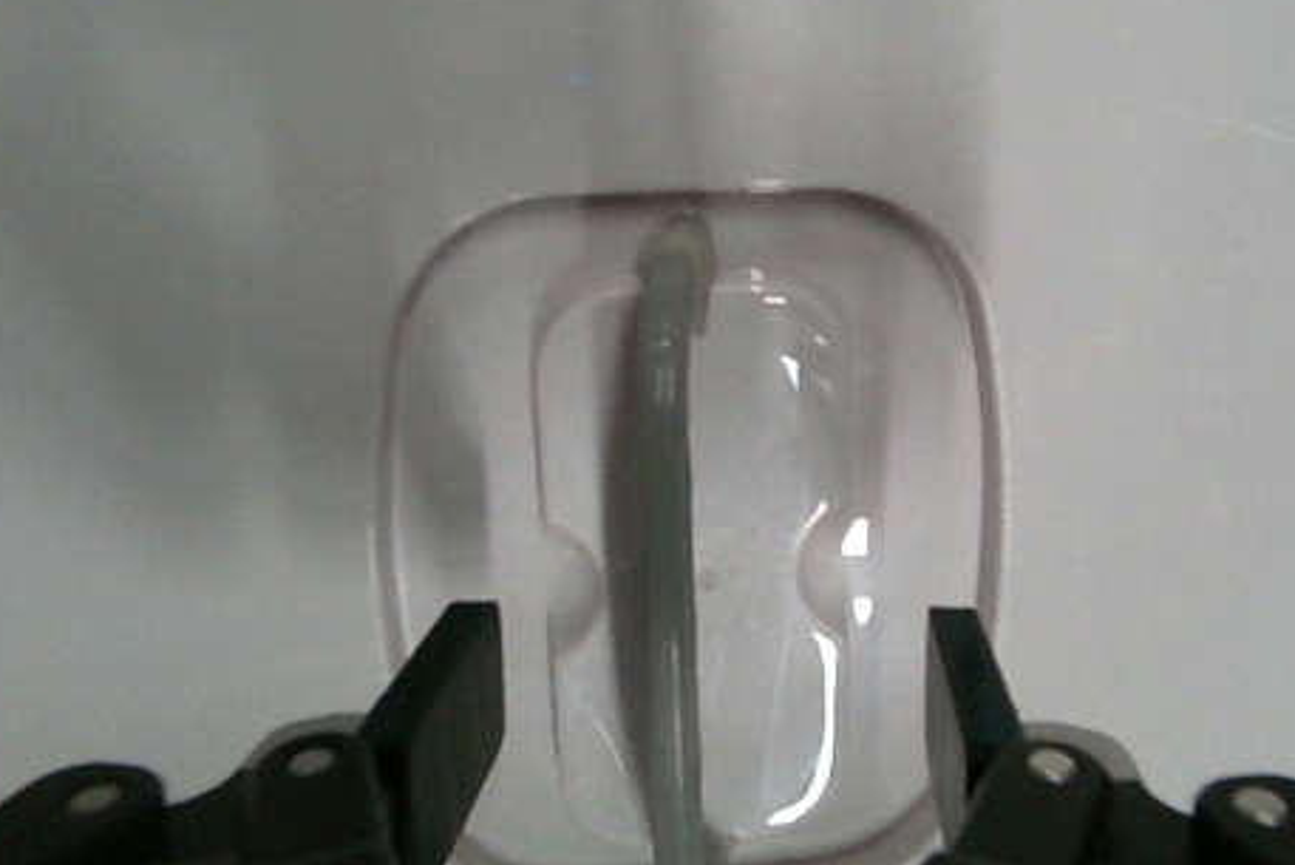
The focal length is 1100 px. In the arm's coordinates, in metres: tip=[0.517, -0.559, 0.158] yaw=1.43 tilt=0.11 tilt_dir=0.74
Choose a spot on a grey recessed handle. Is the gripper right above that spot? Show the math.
Grey recessed handle: pixel (667, 560)
Where the gripper would land: (708, 607)
Error right in the image: about -0.007 m
Error up in the image: about 0.011 m
Image right, in the arm's axes = (cos(yaw), sin(yaw)) = (cos(1.43), sin(1.43)) = (0.140, 0.990)
Image up, in the arm's axes = (-sin(yaw), cos(yaw)) = (-0.990, 0.140)
Move = error right * image right + error up * image up = -0.007 * (0.140, 0.990) + 0.011 * (-0.990, 0.140) = (-0.012, -0.005) m
Goal = tip + move = (0.517, -0.559) + (-0.012, -0.005) = (0.505, -0.564) m
Length of the move = sqrt((-0.012)^2 + (-0.005)^2) = 0.013 m
Lined up (within 0.02 m)? 0.013 < 0.02, so yes
